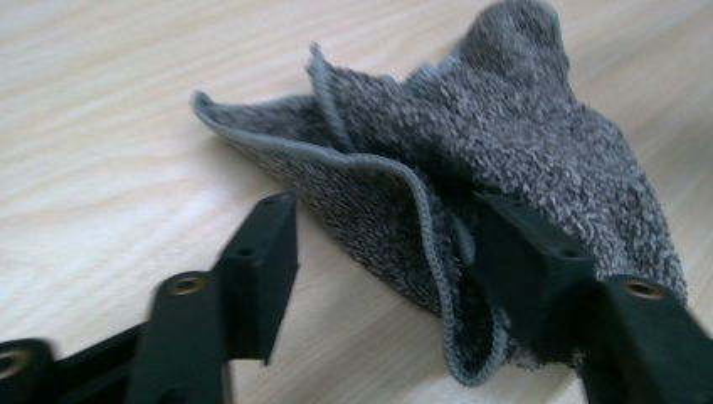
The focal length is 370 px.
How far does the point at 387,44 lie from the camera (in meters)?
0.207

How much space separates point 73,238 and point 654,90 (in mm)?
321

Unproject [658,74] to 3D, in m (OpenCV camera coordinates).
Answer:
(0.201, -0.085, 0.242)

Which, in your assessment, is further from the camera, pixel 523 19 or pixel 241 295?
pixel 523 19

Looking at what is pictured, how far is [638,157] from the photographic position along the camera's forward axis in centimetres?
19.7

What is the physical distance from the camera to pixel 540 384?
0.427ft

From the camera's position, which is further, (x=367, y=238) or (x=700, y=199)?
(x=700, y=199)

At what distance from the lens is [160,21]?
18.5cm

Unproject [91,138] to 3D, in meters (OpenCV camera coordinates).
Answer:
(-0.107, -0.026, 0.146)

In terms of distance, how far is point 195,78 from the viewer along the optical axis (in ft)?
0.561

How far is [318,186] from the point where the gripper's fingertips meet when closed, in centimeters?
2.8

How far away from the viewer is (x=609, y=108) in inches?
8.43

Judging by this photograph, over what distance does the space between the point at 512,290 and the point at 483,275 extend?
12 millimetres

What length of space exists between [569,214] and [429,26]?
0.169 m

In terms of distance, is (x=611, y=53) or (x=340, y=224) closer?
(x=340, y=224)

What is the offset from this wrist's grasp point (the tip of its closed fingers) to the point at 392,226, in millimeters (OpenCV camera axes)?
(2, 1, 8)

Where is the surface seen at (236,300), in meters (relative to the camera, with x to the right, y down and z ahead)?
(-0.023, 0.019, 0.070)

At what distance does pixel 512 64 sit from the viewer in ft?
0.567

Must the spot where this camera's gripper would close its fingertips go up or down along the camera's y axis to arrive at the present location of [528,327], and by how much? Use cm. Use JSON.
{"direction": "down", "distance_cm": 1.8}

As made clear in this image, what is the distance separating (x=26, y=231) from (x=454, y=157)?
0.477ft

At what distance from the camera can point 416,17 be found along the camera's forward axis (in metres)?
0.224

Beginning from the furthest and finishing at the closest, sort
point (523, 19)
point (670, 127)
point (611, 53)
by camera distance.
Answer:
point (611, 53)
point (670, 127)
point (523, 19)

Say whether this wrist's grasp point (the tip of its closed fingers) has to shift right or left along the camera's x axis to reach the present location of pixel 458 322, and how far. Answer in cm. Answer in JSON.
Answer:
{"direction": "right", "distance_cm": 1.9}

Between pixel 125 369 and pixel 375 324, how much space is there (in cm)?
8.4

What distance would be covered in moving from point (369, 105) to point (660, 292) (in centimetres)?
8.4

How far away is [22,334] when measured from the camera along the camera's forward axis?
11.1 cm

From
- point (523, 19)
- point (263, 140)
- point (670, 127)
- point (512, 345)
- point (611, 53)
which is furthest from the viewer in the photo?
point (611, 53)
